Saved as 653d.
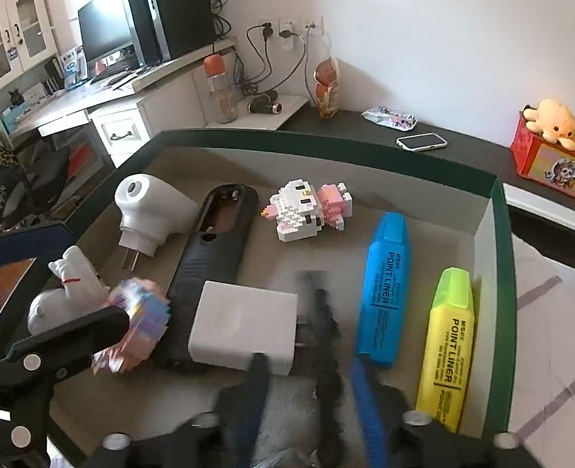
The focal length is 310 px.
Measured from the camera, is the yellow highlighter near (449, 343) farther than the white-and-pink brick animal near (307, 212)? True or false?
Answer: false
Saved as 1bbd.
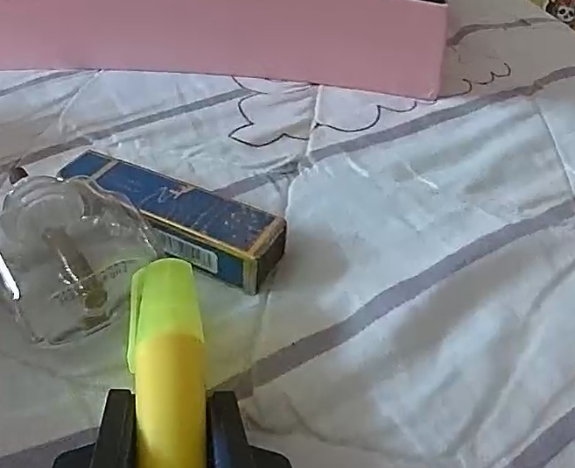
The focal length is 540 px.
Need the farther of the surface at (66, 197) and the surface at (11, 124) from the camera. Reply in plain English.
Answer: Between the surface at (66, 197) and the surface at (11, 124), the more distant from the lens is the surface at (11, 124).
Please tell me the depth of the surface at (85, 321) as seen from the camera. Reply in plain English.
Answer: The distance between the lens and the surface at (85, 321) is 13.0 centimetres.
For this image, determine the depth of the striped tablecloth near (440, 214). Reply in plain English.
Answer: The camera sees the striped tablecloth near (440, 214) at a depth of 16.9 centimetres.
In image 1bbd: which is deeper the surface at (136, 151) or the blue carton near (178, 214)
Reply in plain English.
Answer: In terms of distance to the camera, between the surface at (136, 151) and the blue carton near (178, 214) the larger belongs to the surface at (136, 151).
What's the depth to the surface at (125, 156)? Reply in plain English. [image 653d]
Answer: Relative to the camera, the surface at (125, 156) sits at a depth of 94.4 centimetres.
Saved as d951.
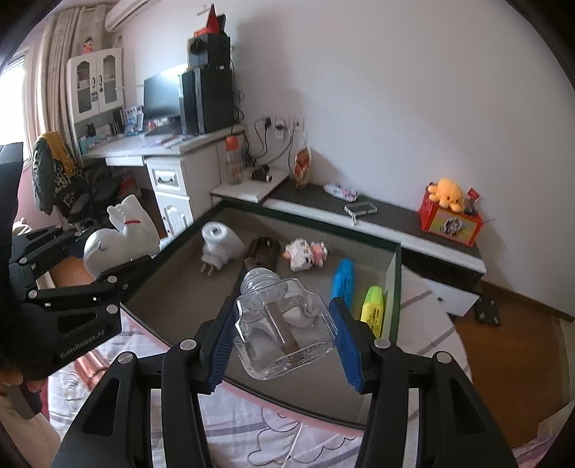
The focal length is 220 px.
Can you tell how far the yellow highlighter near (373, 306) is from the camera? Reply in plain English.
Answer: Measured from the camera, the yellow highlighter near (373, 306) is 22.8 centimetres away.
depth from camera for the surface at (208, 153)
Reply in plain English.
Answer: The surface at (208, 153) is at a depth of 96.4 centimetres.
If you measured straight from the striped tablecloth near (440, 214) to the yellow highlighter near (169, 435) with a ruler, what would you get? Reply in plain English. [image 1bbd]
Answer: As the crow flies, the striped tablecloth near (440, 214) to the yellow highlighter near (169, 435) is 11.3 centimetres.
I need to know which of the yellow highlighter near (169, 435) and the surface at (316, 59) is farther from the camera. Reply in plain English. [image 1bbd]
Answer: As for the yellow highlighter near (169, 435) and the surface at (316, 59), the farther away is the surface at (316, 59).
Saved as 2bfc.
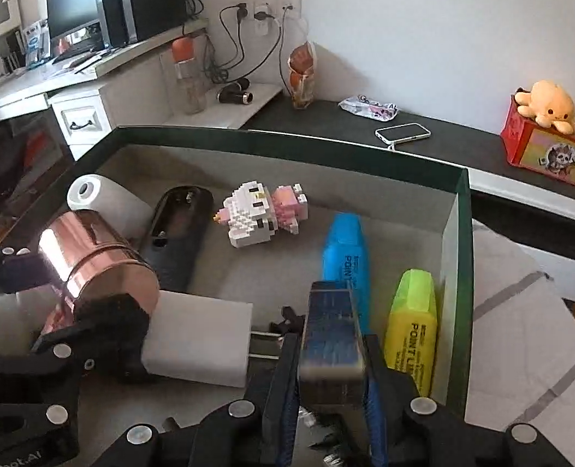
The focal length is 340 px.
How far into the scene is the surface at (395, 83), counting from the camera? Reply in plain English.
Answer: The camera sees the surface at (395, 83) at a depth of 96.9 centimetres.
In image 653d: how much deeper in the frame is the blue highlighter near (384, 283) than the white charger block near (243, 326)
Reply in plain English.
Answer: Relative to the white charger block near (243, 326), the blue highlighter near (384, 283) is further back by 2.2 centimetres.
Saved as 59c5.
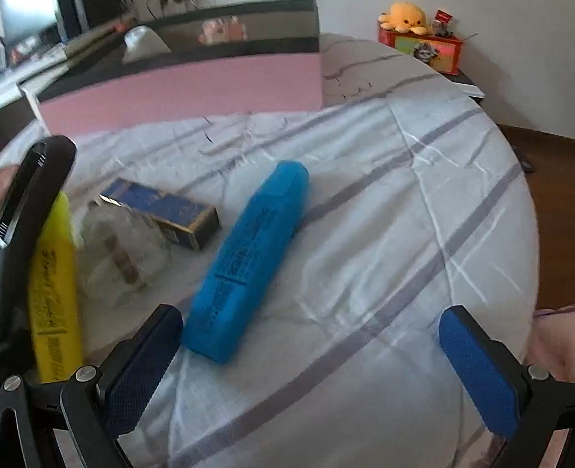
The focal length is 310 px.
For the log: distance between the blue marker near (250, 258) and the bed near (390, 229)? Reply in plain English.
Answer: In the real scene, the blue marker near (250, 258) and the bed near (390, 229) are separated by 6.4 centimetres, point to point.
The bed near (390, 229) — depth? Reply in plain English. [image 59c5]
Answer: The range from the camera to the bed near (390, 229) is 13.3 centimetres.
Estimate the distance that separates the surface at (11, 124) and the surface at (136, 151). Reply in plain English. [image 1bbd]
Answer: The actual distance between the surface at (11, 124) and the surface at (136, 151) is close to 6.5 centimetres.
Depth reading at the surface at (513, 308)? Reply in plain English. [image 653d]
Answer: The range from the camera to the surface at (513, 308) is 9.3 centimetres.
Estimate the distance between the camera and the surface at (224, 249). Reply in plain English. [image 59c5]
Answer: The distance between the lens and the surface at (224, 249) is 12.1 centimetres.
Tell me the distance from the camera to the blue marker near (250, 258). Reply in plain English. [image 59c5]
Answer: The photo places the blue marker near (250, 258) at a depth of 11.6 centimetres.
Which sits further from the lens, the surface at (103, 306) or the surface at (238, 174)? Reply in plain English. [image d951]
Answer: Measured from the camera, the farther of the surface at (238, 174) and the surface at (103, 306) is the surface at (238, 174).
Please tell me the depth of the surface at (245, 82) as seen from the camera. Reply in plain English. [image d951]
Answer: Judging by eye, the surface at (245, 82) is 98.0 centimetres from the camera.
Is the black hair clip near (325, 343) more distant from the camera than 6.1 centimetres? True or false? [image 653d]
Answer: true
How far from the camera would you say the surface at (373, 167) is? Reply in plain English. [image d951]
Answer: From the lens, the surface at (373, 167) is about 102.4 centimetres away.
